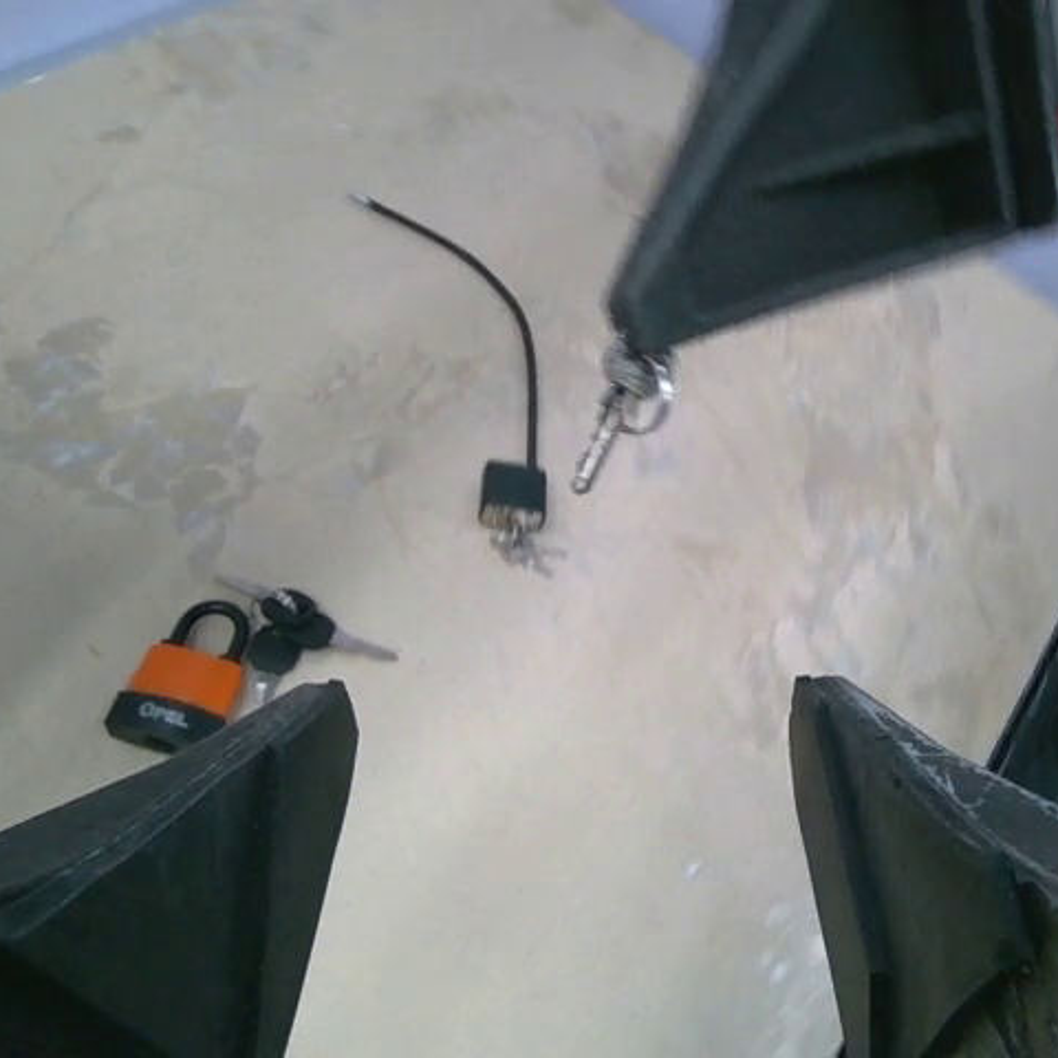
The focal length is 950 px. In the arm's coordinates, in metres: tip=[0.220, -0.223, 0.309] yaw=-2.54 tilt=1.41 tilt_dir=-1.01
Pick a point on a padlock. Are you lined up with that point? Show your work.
Padlock: at (173, 706)
Spot straight below the gripper: (420, 979)
Error right in the image ≈ -0.116 m
Error up in the image ≈ 0.096 m
Image right, in the arm's axes = (cos(yaw), sin(yaw)) = (cos(-2.54), sin(-2.54)) = (-0.824, -0.566)
Image up, in the arm's axes = (-sin(yaw), cos(yaw)) = (0.566, -0.824)
Move = error right × image right + error up × image up = -0.116 × (-0.824, -0.566) + 0.096 × (0.566, -0.824) = (0.150, -0.013) m
Target = tip + move = (0.220, -0.223) + (0.150, -0.013) = (0.370, -0.236) m
Distance to move = √(0.150² + (-0.013)²) = 0.151 m
Lined up (within 0.02 m)? 0.151 ≥ 0.02, so no
